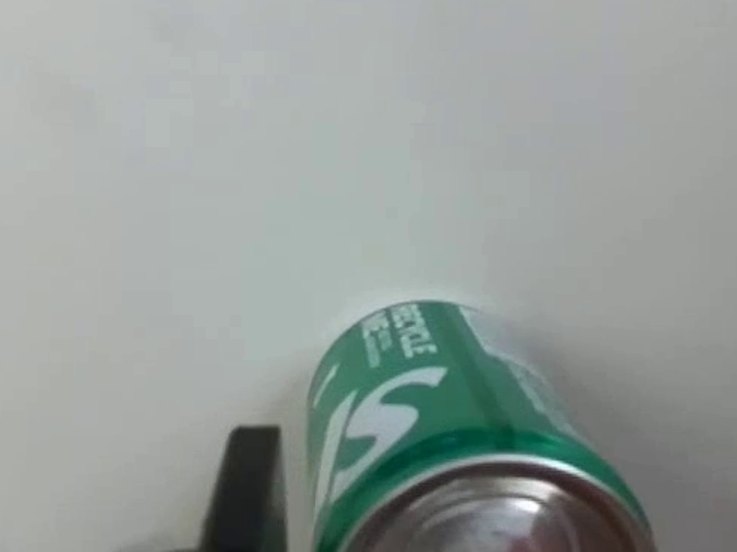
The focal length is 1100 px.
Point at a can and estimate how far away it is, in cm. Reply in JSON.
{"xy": [422, 413], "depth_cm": 19.4}
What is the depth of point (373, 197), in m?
0.262
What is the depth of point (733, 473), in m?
0.288
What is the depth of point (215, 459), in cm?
27.8
